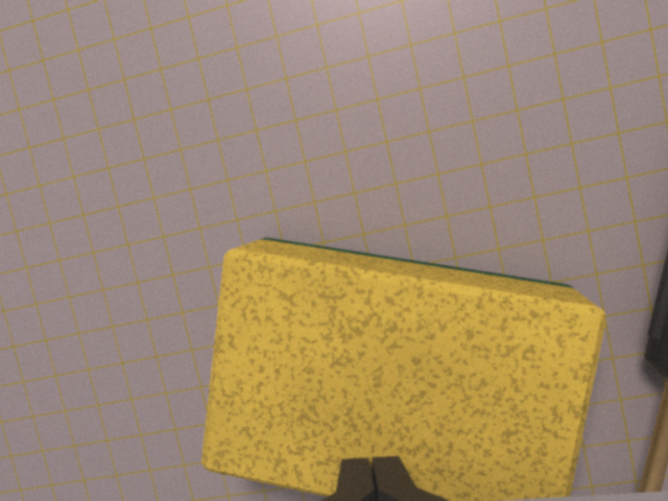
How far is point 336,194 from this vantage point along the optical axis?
0.627ft

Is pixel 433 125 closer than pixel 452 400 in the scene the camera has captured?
No

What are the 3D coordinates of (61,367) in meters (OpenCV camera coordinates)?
(-0.098, 0.042, 0.214)

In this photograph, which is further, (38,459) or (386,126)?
(38,459)

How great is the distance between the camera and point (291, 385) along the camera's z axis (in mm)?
163

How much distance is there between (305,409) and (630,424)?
4.03 inches

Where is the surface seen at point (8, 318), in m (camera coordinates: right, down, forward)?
(-0.117, 0.025, 0.215)

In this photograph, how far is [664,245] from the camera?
177mm

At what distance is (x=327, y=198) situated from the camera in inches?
7.54

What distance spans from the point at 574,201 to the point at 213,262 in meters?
0.116

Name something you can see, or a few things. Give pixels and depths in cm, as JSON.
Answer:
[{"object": "sponge", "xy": [398, 373], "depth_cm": 15.8}]

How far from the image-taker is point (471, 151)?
0.600 ft

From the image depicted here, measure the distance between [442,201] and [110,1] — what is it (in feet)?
0.414

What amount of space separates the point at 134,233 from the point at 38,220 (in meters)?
0.036

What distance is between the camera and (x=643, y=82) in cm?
17.3

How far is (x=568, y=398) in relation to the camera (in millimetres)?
152

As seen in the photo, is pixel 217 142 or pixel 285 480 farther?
pixel 217 142

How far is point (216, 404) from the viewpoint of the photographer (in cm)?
16.8
